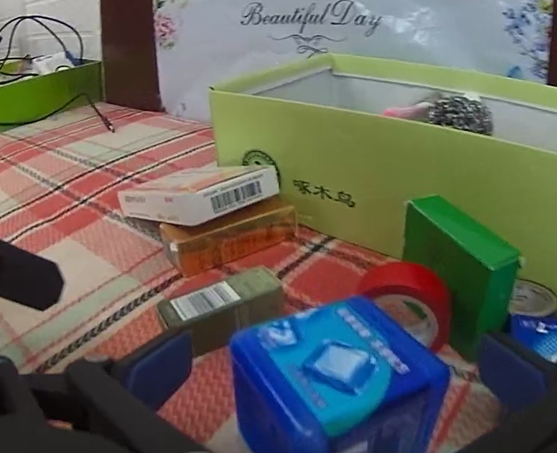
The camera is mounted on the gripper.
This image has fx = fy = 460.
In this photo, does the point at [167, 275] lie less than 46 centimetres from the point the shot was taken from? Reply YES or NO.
YES
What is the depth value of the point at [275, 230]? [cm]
29.7 centimetres
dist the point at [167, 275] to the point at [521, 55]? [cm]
32.6 centimetres
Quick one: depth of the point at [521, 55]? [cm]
33.1 centimetres
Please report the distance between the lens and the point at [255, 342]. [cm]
14.9 centimetres
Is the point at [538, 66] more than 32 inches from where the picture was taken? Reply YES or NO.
NO
